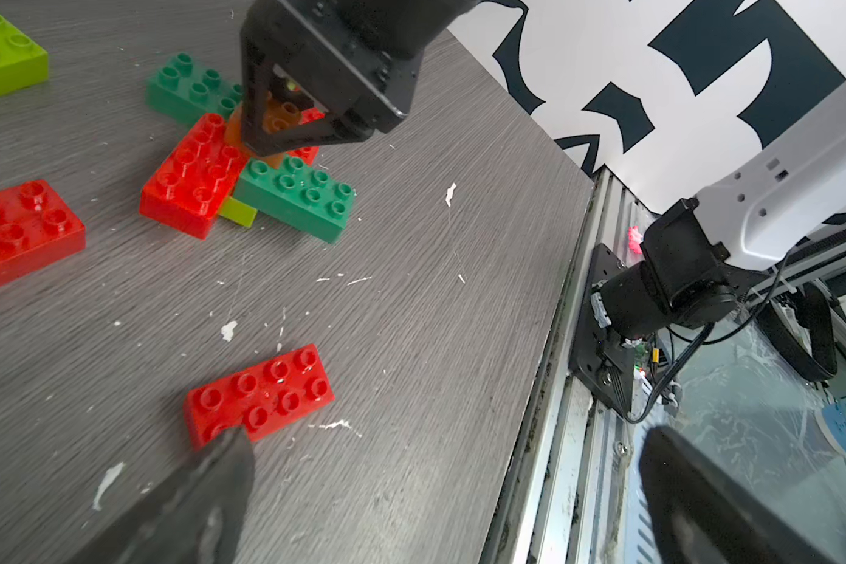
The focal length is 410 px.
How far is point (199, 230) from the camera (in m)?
0.22
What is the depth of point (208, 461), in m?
0.08
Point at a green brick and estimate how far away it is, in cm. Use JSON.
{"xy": [292, 194], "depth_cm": 24.5}
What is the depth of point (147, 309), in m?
0.21
